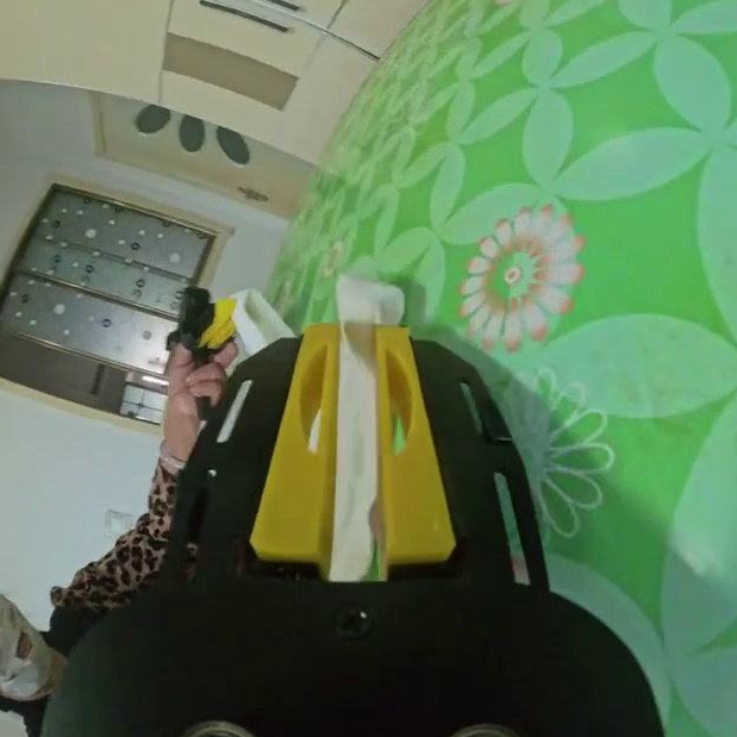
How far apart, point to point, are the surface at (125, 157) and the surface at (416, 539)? 2716 mm.
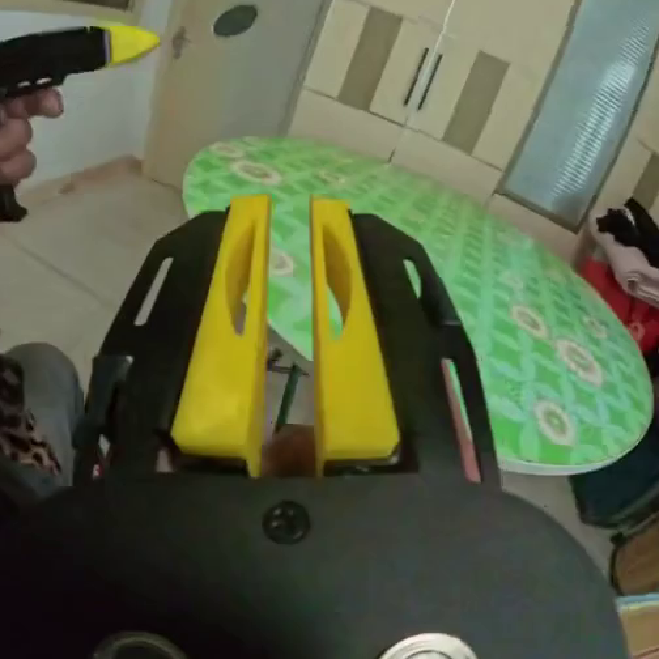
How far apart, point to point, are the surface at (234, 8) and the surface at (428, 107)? 1432 mm.
